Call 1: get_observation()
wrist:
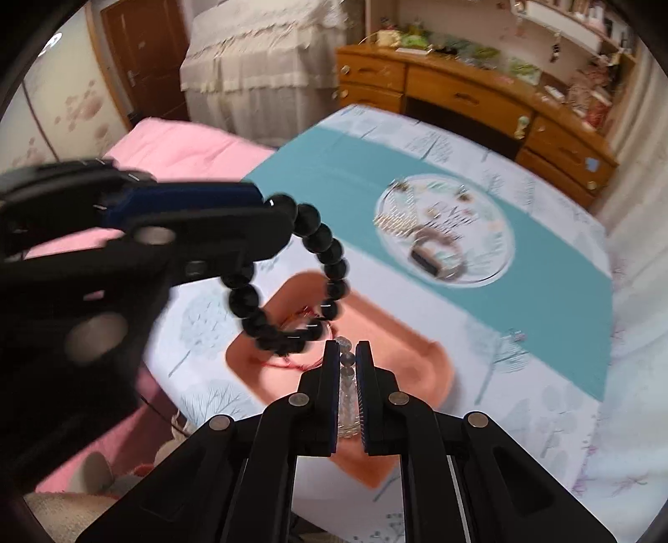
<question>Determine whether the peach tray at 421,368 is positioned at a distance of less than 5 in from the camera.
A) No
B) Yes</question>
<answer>A)</answer>
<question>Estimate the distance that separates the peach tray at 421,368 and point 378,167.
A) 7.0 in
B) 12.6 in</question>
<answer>B)</answer>
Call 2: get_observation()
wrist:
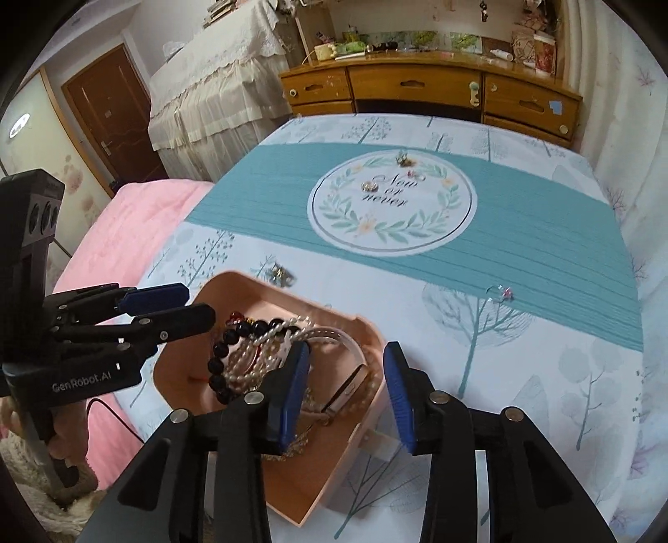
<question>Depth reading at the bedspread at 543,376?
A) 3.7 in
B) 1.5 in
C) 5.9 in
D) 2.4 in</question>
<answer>C)</answer>
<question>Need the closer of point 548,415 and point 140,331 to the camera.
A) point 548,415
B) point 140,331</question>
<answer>B)</answer>
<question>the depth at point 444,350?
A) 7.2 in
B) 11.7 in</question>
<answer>A)</answer>
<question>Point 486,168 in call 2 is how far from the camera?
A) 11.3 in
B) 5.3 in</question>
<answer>A)</answer>
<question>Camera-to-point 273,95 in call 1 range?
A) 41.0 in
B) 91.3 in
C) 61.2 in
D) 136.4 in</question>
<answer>A)</answer>
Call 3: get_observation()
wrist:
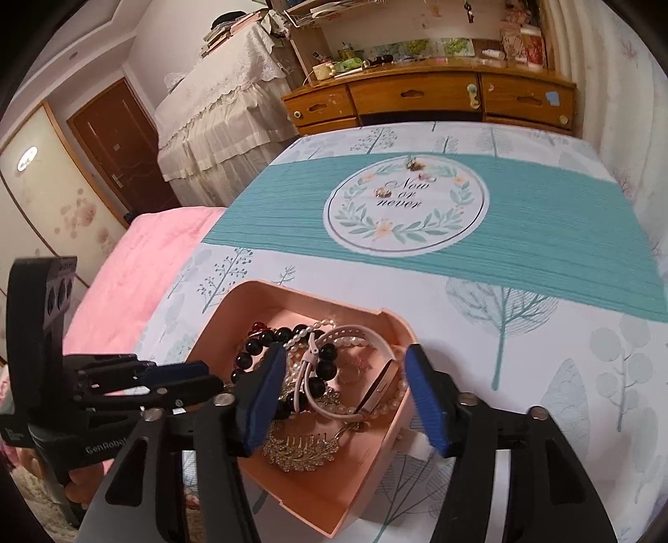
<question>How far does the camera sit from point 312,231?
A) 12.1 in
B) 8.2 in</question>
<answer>A)</answer>
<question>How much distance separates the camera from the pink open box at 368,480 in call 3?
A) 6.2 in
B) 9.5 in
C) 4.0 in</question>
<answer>C)</answer>
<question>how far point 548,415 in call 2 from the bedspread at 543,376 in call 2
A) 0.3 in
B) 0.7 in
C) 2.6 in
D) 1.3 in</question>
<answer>D)</answer>
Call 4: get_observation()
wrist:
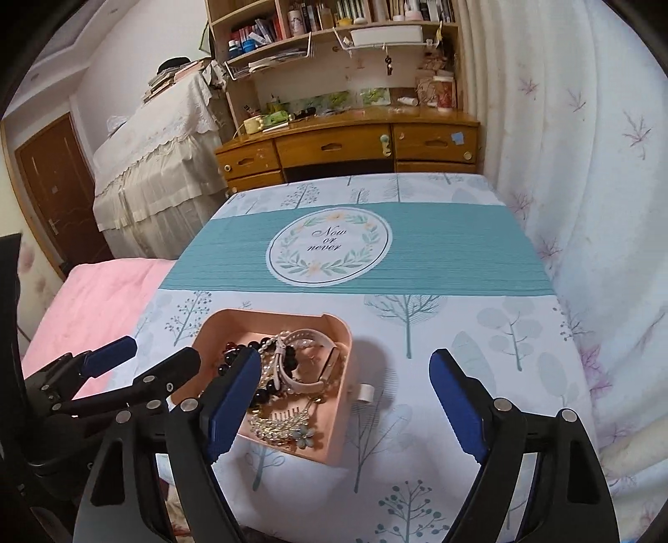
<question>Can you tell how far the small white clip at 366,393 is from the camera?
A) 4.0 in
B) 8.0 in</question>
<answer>B)</answer>
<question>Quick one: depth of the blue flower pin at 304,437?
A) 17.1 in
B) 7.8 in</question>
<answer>B)</answer>
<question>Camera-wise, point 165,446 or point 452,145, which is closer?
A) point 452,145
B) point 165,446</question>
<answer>B)</answer>
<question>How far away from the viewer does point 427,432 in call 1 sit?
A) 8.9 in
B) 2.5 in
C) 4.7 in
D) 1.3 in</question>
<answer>B)</answer>
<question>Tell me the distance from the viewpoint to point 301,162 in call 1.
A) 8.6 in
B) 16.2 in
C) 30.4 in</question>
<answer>B)</answer>
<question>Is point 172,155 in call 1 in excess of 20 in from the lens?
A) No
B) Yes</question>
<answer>B)</answer>
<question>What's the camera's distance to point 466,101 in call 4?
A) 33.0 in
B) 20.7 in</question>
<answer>A)</answer>
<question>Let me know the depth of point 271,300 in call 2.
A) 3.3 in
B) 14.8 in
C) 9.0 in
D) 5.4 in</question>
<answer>C)</answer>
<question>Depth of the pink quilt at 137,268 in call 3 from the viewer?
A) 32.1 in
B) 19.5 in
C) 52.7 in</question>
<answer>A)</answer>
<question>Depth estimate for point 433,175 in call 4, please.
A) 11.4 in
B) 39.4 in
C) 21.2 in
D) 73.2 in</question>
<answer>C)</answer>
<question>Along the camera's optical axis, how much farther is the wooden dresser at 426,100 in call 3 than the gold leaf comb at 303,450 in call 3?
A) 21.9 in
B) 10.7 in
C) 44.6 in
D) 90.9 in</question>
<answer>A)</answer>
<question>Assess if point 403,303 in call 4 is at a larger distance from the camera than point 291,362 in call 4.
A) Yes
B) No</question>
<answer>A)</answer>
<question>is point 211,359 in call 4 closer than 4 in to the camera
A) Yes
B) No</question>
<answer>B)</answer>
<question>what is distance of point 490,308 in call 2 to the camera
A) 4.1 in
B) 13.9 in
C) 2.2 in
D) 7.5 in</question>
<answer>D)</answer>
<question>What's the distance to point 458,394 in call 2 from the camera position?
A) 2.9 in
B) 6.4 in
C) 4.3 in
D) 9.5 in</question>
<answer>B)</answer>
